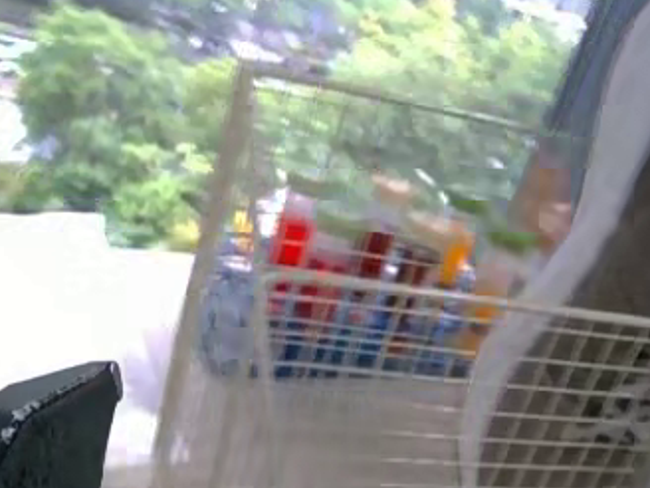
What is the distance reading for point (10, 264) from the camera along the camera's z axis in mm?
512

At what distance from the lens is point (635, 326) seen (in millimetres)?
285

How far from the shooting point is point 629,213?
0.301m

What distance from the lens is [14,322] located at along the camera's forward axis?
460 millimetres

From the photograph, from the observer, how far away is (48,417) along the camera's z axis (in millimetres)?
77

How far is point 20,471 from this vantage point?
7.0cm

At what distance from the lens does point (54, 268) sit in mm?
519
